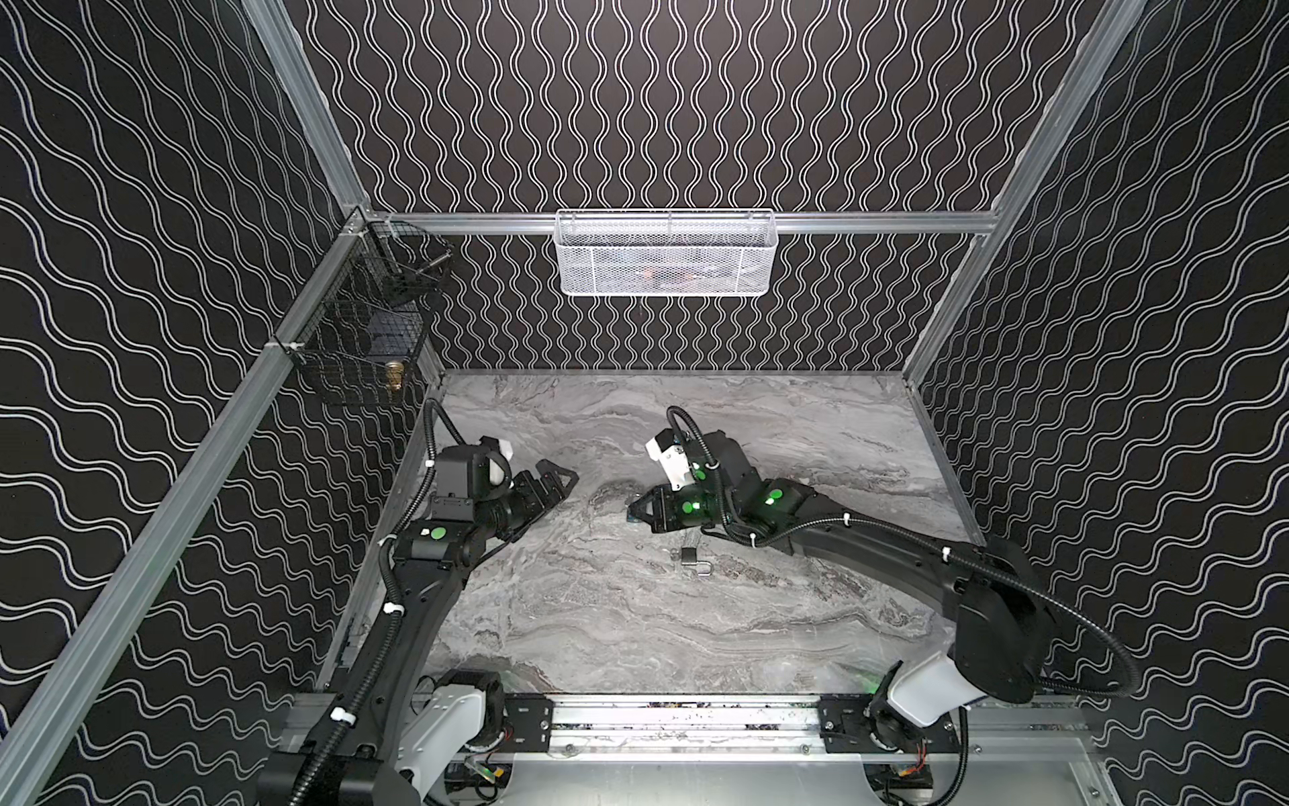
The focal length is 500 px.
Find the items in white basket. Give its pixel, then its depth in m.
(648, 273), 0.975 m
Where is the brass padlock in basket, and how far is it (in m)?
(393, 369), 0.820 m
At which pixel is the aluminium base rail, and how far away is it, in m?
(593, 727), 0.769 m
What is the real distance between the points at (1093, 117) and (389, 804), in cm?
122.5
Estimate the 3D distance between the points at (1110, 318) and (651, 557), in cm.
79.5
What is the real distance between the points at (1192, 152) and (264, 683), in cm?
139.9
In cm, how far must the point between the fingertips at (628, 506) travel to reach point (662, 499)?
10.9
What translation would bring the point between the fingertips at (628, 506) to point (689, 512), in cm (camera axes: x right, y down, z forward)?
8.6, -0.8, -10.0
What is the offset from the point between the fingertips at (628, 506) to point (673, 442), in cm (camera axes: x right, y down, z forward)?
6.7, -10.2, -5.8
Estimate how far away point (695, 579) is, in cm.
90.2
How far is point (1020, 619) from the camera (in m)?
0.435
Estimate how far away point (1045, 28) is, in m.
0.730
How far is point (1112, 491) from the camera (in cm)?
69.9
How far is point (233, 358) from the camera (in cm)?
65.6
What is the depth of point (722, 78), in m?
0.793
